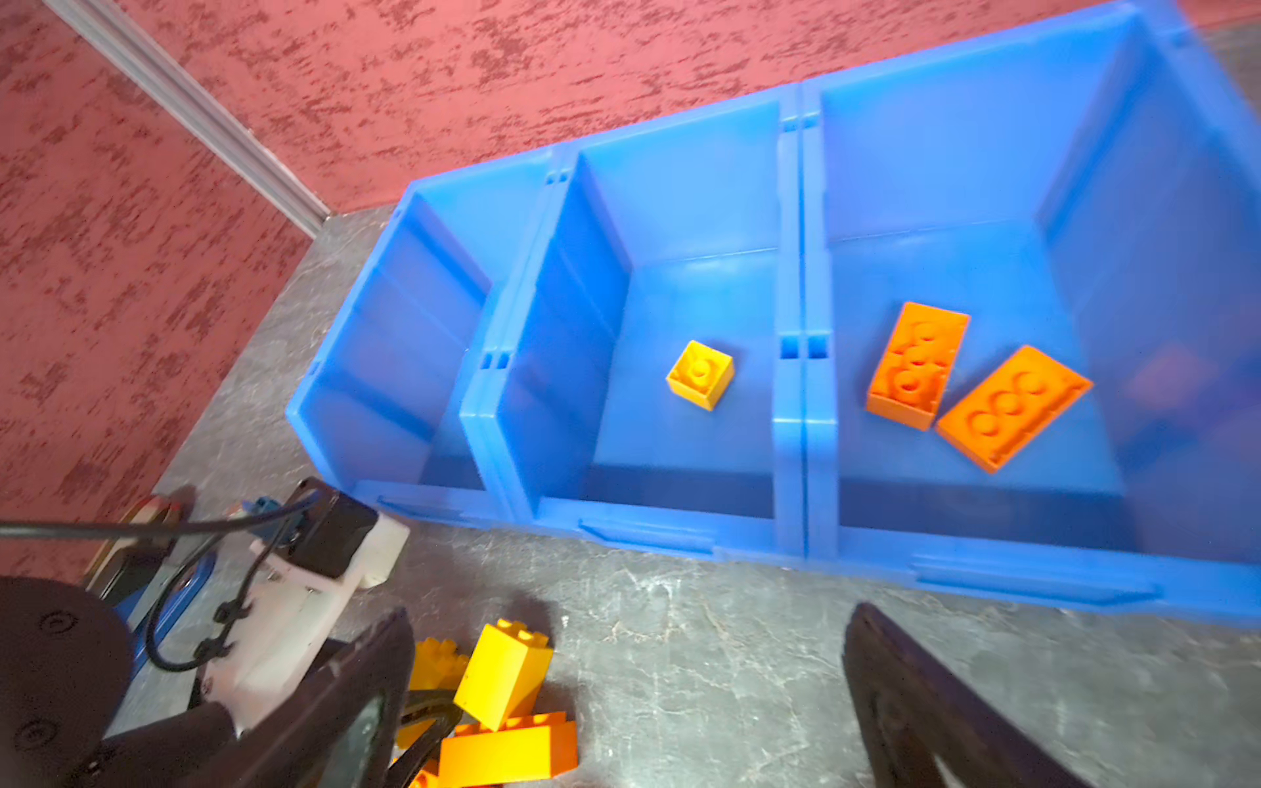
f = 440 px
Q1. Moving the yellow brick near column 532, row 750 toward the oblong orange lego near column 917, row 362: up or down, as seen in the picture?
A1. up

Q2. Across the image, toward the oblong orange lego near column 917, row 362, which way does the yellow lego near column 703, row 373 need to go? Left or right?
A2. right

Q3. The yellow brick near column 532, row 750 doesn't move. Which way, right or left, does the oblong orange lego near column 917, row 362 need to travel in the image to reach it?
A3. left

